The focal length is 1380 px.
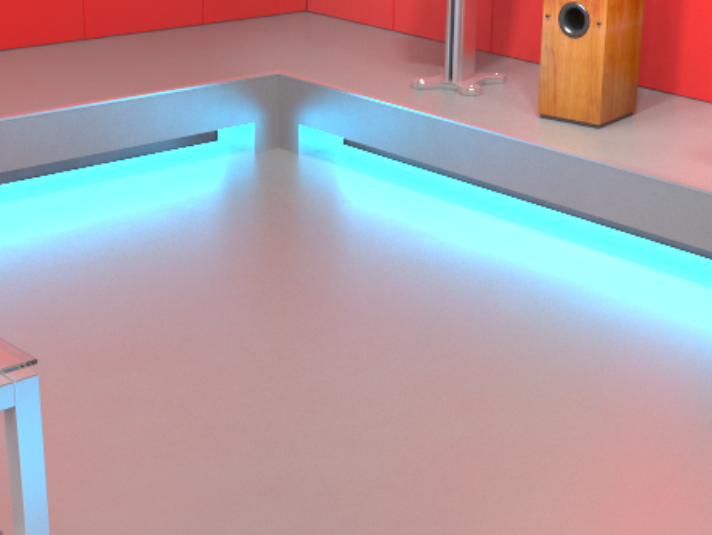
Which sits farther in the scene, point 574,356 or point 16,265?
point 16,265

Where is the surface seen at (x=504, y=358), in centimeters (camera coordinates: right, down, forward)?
(32, 20, 298)

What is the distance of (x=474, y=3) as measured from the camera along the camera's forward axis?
4265 mm

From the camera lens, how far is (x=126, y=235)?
3713 mm

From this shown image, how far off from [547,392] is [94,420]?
0.90 m

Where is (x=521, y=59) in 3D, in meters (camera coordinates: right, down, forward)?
(0.57, -0.72, 4.71)

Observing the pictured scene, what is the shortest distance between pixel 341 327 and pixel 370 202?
92cm

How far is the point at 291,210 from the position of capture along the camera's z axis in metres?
3.92

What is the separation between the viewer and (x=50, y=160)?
3983 millimetres

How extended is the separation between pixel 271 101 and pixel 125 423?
196 centimetres

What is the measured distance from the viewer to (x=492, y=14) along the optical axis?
188 inches

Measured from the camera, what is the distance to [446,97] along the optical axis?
4.18 metres

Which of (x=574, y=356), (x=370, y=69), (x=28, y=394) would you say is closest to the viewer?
(x=28, y=394)

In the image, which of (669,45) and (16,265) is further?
(669,45)

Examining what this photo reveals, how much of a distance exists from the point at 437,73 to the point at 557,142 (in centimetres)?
87

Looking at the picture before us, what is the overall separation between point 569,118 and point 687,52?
0.56 m

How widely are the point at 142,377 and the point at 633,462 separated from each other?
102 cm

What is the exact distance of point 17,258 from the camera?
354cm

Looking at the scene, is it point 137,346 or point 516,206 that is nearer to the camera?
point 137,346

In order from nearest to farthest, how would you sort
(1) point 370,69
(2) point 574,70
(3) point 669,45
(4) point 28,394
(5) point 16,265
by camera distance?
(4) point 28,394
(5) point 16,265
(2) point 574,70
(3) point 669,45
(1) point 370,69

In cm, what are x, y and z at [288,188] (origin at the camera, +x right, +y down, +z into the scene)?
(-20, -23, 412)

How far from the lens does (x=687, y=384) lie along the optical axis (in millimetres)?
2857

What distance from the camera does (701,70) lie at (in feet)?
13.7
